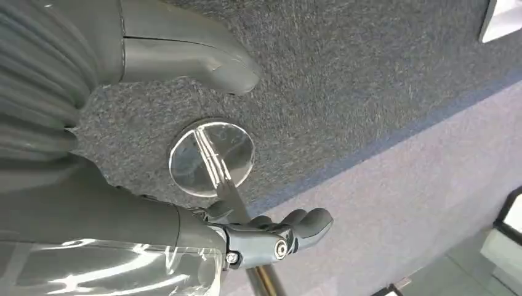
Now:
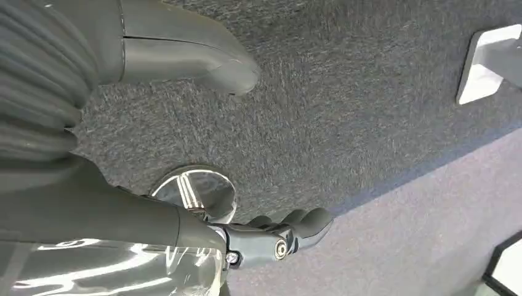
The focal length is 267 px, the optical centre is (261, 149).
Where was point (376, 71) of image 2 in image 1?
[394, 8]
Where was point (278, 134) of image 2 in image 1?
[293, 83]
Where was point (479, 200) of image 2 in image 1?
[496, 146]
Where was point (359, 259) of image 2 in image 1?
[374, 208]
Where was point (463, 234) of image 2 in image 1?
[478, 181]
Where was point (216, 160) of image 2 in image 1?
[232, 112]
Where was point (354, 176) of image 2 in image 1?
[370, 124]
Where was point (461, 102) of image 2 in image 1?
[484, 40]
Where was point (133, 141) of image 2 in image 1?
[149, 96]
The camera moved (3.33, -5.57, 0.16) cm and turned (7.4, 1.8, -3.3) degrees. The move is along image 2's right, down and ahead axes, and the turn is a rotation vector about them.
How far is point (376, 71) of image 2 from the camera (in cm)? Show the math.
Match in image 1: (394, 8)
Lens distortion: small
Corrected for the turn = (394, 8) rotated by (-7.4, -1.8, 3.3) degrees = (383, 58)
Shift in y = 58 − 71 = -13 px
Pixels from centre = 58 − 149 = -91 px
Depth = (focal length × move down − pixels from centre × move ahead) / shift = (267 × (-5.57) − (-91) × 0.16) / (-13) = (-1487.19 − (-14.56)) / (-13) = -1472.63 / (-13) = 113.3 cm
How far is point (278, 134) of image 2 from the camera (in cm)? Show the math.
Match in image 1: (293, 83)
Lens distortion: small
Corrected for the turn = (293, 83) rotated by (-7.4, -1.8, 3.3) degrees = (287, 120)
Shift in y = 120 − 134 = -14 px
Pixels from centre = 120 − 149 = -29 px
Depth = (focal length × move down − pixels from centre × move ahead) / shift = (267 × (-5.57) − (-29) × 0.16) / (-14) = (-1487.19 − (-4.64)) / (-14) = -1482.55 / (-14) = 105.9 cm
